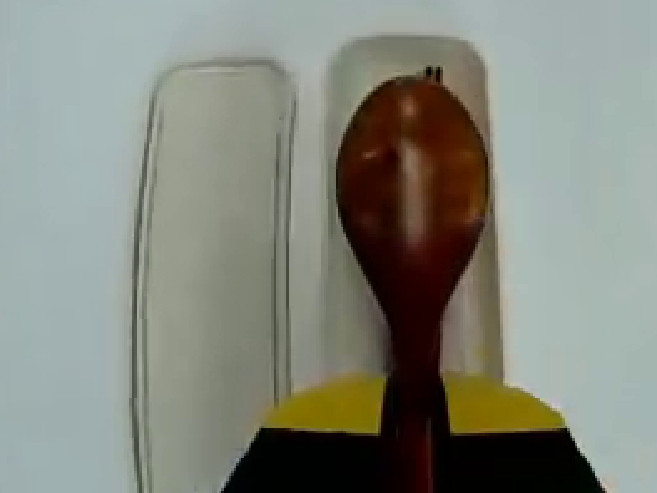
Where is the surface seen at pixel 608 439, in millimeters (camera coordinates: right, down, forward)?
(93, 72, 156)

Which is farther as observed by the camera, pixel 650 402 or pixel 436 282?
pixel 650 402

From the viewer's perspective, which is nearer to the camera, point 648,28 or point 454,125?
point 454,125

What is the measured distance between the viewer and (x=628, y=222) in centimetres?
16.6

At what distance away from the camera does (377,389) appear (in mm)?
102

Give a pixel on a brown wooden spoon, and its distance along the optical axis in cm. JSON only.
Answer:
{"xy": [411, 197], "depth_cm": 12.5}

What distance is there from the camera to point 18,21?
0.202 m

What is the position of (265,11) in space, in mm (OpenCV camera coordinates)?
(-27, -91, 190)

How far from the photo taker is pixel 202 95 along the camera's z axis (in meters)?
0.186

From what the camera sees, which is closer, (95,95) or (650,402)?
(650,402)

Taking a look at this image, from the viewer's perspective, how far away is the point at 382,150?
5.02 inches

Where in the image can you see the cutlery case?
(466, 285)

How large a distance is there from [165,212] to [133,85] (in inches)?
2.13

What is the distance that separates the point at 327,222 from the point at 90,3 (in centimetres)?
14.6

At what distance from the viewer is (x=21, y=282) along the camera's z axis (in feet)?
0.598

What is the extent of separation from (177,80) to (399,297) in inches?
4.79

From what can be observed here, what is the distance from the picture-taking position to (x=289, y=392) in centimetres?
16.8

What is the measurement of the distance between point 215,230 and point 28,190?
84 millimetres

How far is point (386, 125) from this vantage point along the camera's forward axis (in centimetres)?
12.9
